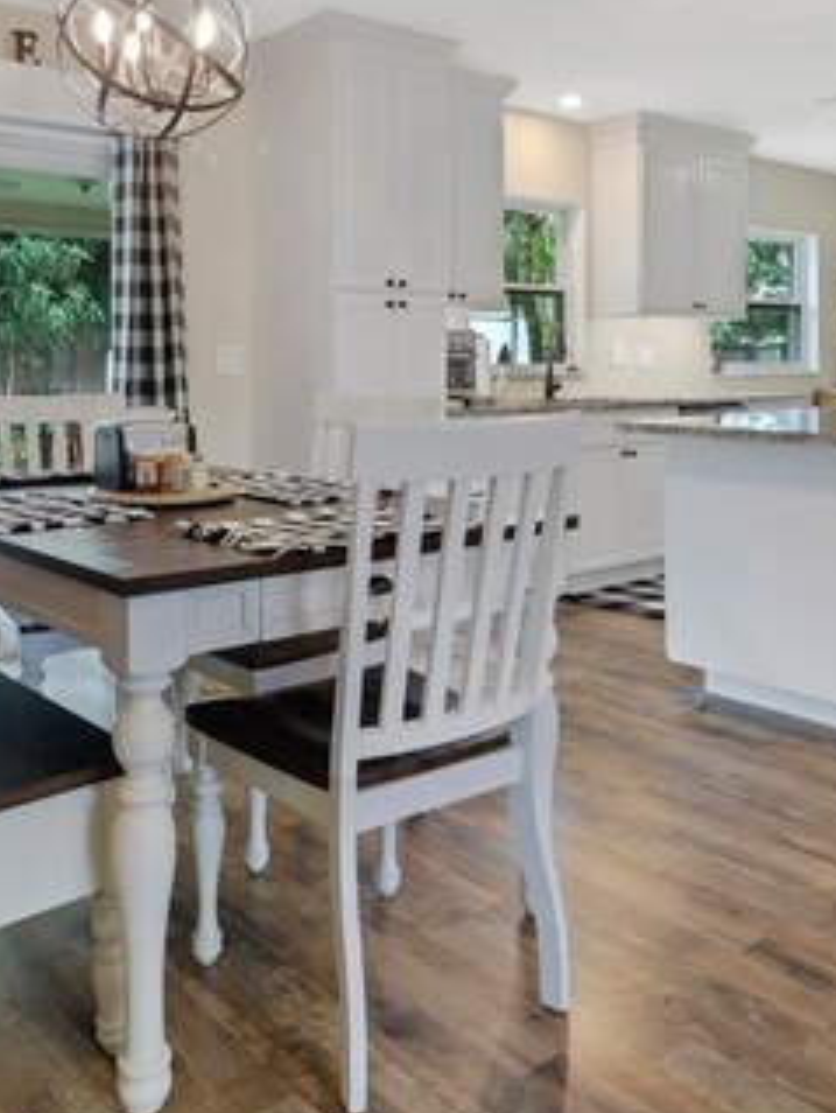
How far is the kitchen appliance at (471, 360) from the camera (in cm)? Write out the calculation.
Edge pixels: (468, 327), (468, 401)
Actual span ≈ 37.1 cm
Span in pixels = 401 - 327 = 74 px
Focal length ≈ 1080 px
Distance from the camera = focal length · actual span / span in pixels = 1080 · 37.1 / 74 = 541.5 cm
